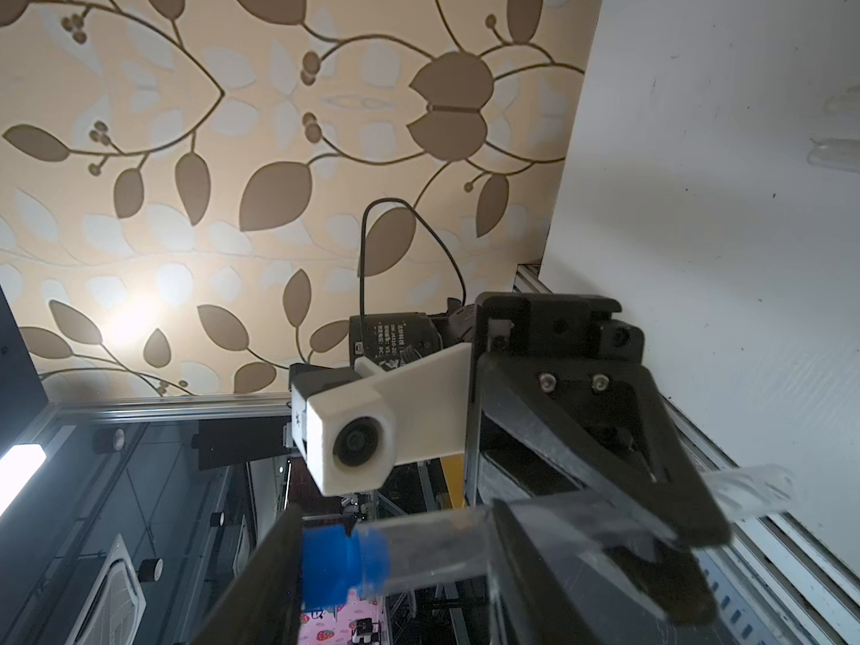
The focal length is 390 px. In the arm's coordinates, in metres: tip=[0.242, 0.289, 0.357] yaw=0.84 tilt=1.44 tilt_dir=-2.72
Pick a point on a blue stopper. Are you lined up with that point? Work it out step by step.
Blue stopper: at (338, 565)
Going straight down, the gripper lands at: (415, 525)
Error right in the picture ≈ 0.002 m
Error up in the picture ≈ -0.006 m
Picture right, in the arm's axes = (cos(yaw), sin(yaw)) = (cos(0.84), sin(0.84)) = (0.667, 0.745)
Picture up, in the arm's axes = (-sin(yaw), cos(yaw)) = (-0.745, 0.667)
Move = error right * picture right + error up * picture up = 0.002 * (0.667, 0.745) + (-0.006) * (-0.745, 0.667) = (0.006, -0.003) m
Goal = tip + move = (0.242, 0.289) + (0.006, -0.003) = (0.248, 0.286) m
Distance to move = sqrt(0.006^2 + (-0.003)^2) = 0.007 m
Lined up (within 0.02 m)? 0.007 < 0.02, so yes
